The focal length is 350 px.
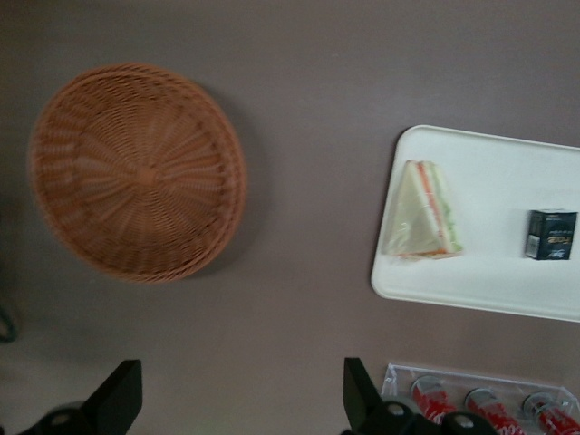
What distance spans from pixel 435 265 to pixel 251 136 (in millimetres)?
344

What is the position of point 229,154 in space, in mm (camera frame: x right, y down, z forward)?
(-84, -91, 472)

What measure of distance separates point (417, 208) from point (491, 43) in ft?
0.806

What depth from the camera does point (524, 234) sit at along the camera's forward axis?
1.758 ft

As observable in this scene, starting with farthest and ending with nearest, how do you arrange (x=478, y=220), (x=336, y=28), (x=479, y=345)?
(x=479, y=345)
(x=478, y=220)
(x=336, y=28)

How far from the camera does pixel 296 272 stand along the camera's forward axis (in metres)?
0.553

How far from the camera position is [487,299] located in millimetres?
559

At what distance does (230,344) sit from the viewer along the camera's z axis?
582mm

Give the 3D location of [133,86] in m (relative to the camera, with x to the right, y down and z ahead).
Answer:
(-0.209, -0.178, 0.460)

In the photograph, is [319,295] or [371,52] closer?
[371,52]

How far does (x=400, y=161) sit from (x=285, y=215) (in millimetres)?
186

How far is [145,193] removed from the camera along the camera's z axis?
516 mm

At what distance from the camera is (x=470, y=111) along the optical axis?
499mm

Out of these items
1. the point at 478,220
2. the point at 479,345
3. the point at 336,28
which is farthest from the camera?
the point at 479,345

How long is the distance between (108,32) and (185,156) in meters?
0.196

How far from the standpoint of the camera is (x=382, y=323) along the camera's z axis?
57.1 cm

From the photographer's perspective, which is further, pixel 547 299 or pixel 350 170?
pixel 547 299

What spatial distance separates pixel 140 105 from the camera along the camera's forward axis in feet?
1.588

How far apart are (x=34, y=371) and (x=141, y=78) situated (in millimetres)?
524

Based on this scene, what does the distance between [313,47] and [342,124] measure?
0.111m

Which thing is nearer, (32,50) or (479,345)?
(32,50)

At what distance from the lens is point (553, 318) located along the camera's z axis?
0.566m

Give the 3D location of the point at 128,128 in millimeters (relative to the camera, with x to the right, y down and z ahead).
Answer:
(-232, -133, 494)
